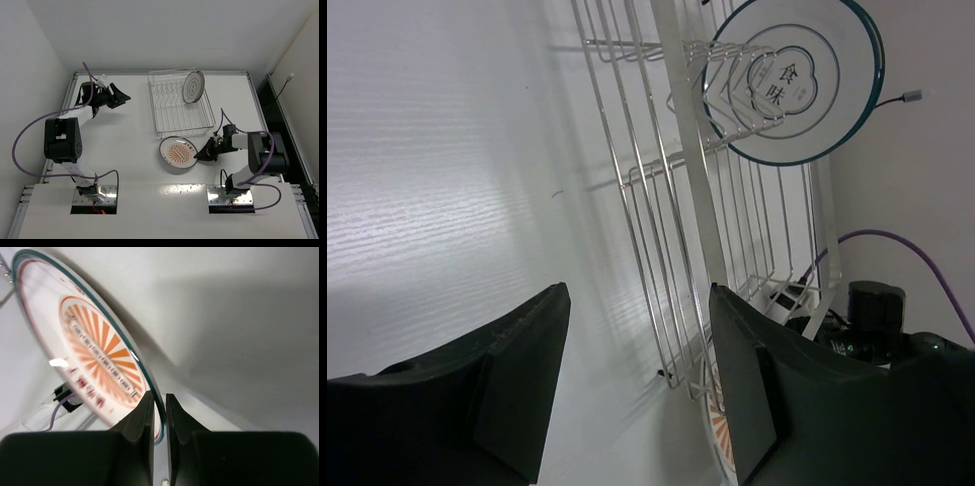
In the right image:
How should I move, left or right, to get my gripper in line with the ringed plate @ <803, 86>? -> The answer is right.
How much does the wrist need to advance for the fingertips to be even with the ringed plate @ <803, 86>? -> Something like 12.7 in.
